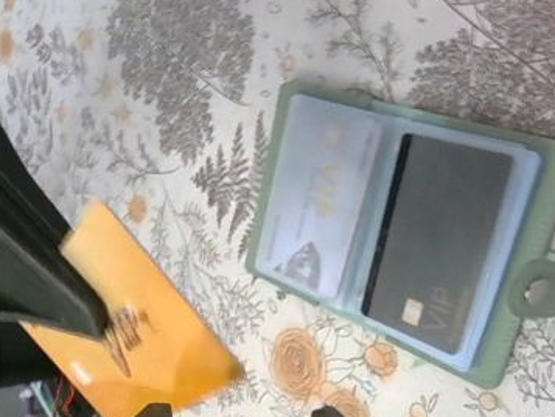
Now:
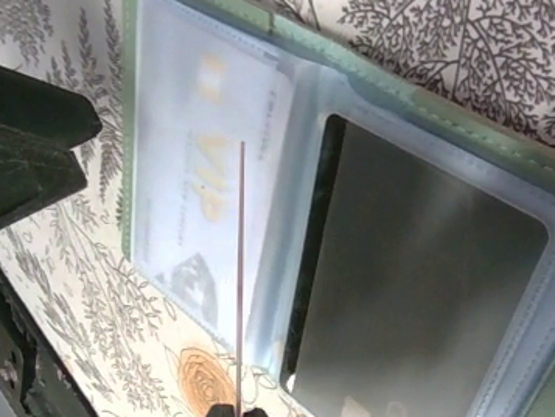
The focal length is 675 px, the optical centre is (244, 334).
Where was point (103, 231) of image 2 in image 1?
[224, 265]
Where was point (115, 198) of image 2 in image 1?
[242, 235]
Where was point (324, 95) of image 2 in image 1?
[399, 128]
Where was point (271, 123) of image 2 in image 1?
[368, 149]
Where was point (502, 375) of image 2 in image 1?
[497, 246]
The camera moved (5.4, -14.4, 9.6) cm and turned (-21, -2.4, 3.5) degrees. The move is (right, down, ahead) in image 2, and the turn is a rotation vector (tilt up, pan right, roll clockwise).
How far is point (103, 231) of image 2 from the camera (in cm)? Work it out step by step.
In image 1: (224, 265)
Lens distortion: small
With the camera's turn undone = (224, 265) rotated by (21, 2.4, -3.5) degrees = (239, -7)
Disparity in y = -7 - 231 = -238 px
Pixels from centre = -7 - 334 = -341 px
Depth = (focal length × move down - pixels from centre × move ahead) / disparity = (675 × (-14.4) - (-341) × 9.6) / (-238) = (-9720 - (-3273.6)) / (-238) = -6446.4 / (-238) = 27.1 cm
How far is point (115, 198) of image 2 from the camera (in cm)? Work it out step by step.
In image 1: (242, 235)
Lens distortion: small
With the camera's turn undone = (242, 235) rotated by (21, 2.4, -3.5) degrees = (257, -46)
Disparity in y = -46 - 198 = -244 px
Pixels from centre = -46 - 334 = -380 px
Depth = (focal length × move down - pixels from centre × move ahead) / disparity = (675 × (-14.4) - (-380) × 9.6) / (-244) = (-9720 - (-3648)) / (-244) = -6072 / (-244) = 24.9 cm
